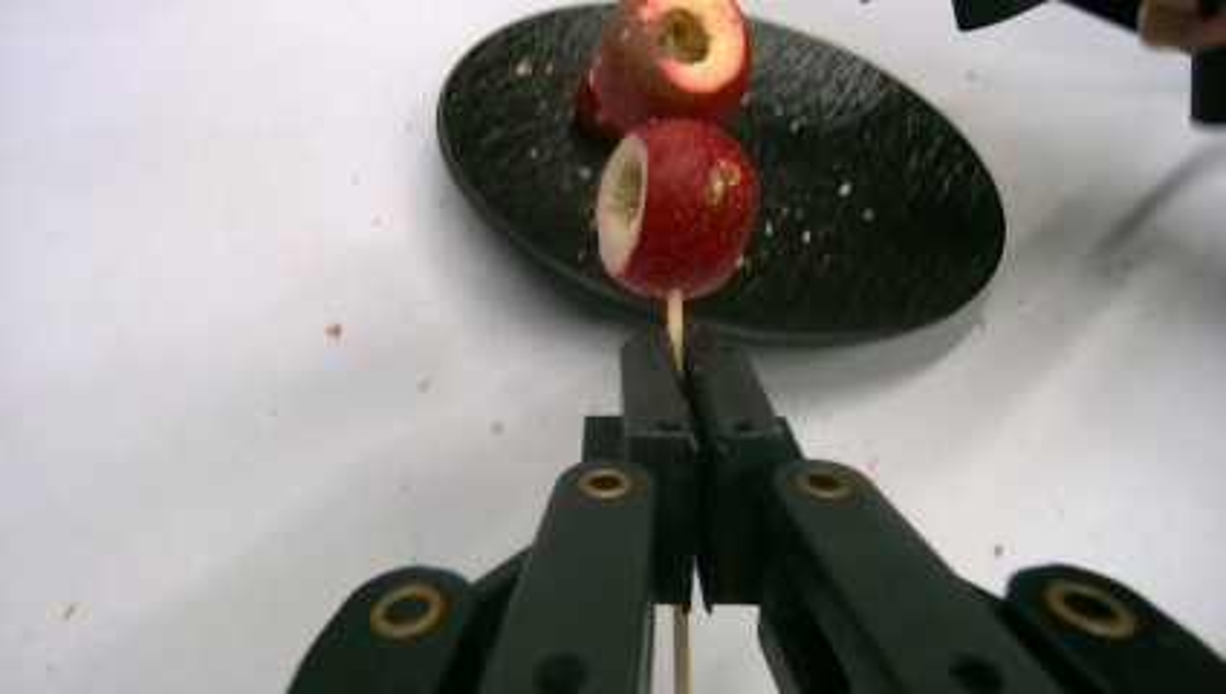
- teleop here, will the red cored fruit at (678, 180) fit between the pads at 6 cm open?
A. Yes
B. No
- A. Yes
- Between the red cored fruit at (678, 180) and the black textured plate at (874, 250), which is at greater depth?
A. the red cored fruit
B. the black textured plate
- B. the black textured plate
